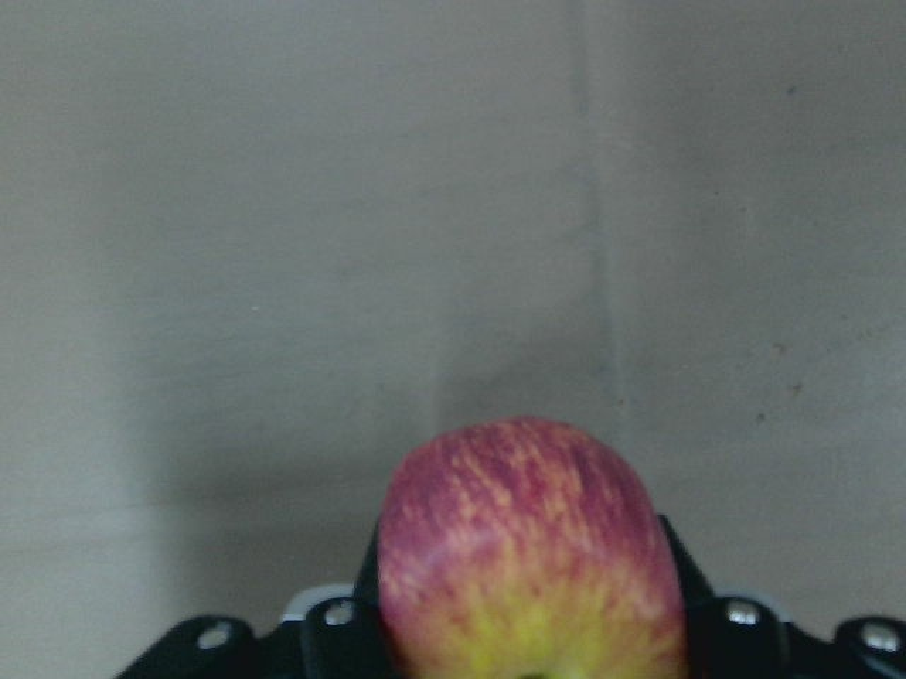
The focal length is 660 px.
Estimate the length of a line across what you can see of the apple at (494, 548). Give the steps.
True span ≈ 5.3 cm
Edges: (378, 548), (668, 548)
Span in the image = 668 − 378 = 290 px
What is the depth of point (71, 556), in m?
0.206
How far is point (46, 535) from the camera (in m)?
0.205
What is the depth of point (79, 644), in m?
0.207
